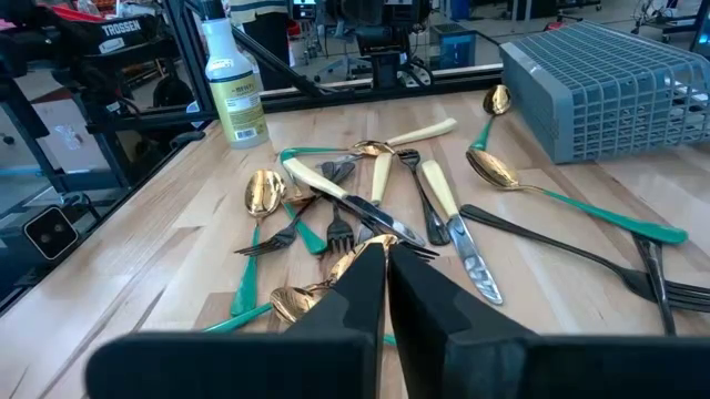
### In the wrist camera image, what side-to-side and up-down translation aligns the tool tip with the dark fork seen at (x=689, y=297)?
right 21.6 cm, down 9.3 cm

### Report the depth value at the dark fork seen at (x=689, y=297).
24.2 cm

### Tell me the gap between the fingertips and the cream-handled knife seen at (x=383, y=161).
35.1 cm

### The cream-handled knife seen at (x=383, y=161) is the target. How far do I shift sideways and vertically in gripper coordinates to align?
right 2.6 cm, down 6.2 cm

